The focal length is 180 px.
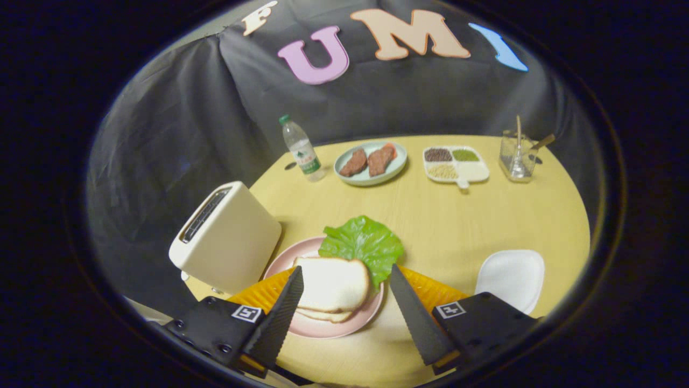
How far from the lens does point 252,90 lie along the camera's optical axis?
0.614 metres

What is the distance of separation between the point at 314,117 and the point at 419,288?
78.8 centimetres

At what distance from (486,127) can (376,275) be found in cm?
67.4

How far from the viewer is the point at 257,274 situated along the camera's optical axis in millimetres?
283

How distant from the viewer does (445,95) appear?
1.399 feet

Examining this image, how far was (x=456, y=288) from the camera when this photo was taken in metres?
0.192

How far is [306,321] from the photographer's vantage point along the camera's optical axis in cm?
20.2

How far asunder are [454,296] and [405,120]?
0.664 m

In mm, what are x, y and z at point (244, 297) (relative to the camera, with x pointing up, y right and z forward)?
(-69, -65, 80)

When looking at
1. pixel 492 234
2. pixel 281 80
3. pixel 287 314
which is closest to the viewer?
pixel 287 314

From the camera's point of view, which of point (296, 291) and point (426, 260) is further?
point (426, 260)

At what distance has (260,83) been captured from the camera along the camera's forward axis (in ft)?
1.898

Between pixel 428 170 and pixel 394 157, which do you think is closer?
pixel 428 170

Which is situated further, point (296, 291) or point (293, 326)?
point (293, 326)

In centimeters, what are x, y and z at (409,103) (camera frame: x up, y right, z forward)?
(39.8, 21.6, 51.1)

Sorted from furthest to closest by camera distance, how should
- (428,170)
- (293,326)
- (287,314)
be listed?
1. (428,170)
2. (293,326)
3. (287,314)

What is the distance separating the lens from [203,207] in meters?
0.257

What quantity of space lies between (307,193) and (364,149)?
0.245 metres

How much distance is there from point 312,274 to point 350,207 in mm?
194

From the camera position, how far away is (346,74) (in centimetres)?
48.2

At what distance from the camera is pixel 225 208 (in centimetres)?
24.1

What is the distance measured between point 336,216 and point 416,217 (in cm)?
16.5

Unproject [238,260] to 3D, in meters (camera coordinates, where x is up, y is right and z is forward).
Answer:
(-0.121, -0.194, 0.250)
